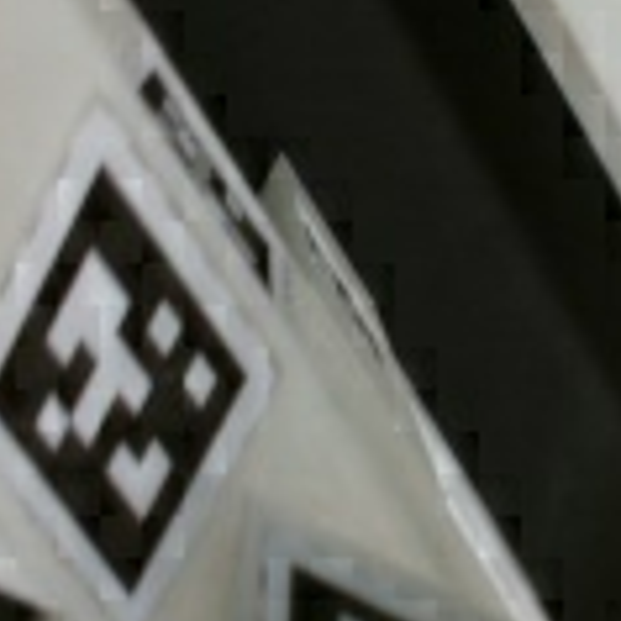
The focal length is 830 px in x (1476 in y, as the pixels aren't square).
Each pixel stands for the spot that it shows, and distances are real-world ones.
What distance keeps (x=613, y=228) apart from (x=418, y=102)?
5.0cm

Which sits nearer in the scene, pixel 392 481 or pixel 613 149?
pixel 392 481

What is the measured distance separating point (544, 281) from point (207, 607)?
0.414 ft

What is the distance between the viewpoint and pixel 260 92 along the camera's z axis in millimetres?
186

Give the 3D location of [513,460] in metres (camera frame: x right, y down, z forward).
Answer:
(0.050, 0.021, 0.202)

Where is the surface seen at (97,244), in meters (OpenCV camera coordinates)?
(-0.022, -0.004, 0.087)

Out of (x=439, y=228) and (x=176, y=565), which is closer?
(x=176, y=565)

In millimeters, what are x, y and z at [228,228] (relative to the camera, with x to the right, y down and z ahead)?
(-9, -5, 91)

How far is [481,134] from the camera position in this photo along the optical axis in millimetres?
191

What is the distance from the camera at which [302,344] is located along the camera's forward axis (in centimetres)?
9.1

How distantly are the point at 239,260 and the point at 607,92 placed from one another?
0.100 metres

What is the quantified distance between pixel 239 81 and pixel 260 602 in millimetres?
118

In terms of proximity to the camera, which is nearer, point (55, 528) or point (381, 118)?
point (55, 528)

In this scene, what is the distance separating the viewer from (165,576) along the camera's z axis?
9.2 centimetres

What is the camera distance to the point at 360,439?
0.092 metres

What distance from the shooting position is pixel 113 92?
0.279ft

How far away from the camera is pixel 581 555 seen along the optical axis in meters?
0.207

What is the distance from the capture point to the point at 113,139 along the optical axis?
0.281 feet

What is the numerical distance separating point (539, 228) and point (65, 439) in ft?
0.440

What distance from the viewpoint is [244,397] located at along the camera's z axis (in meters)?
0.090
